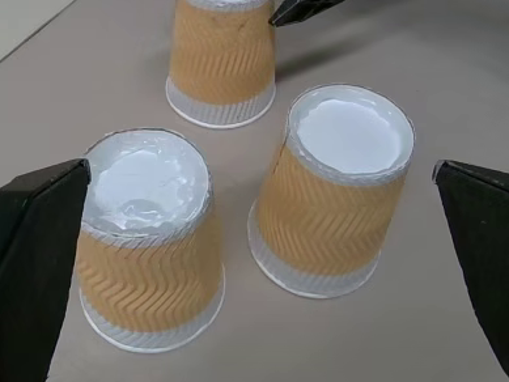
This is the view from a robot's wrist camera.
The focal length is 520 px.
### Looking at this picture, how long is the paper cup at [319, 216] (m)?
0.099 m.

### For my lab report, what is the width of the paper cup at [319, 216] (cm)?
5.5 cm.

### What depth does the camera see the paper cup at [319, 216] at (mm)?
213 mm.

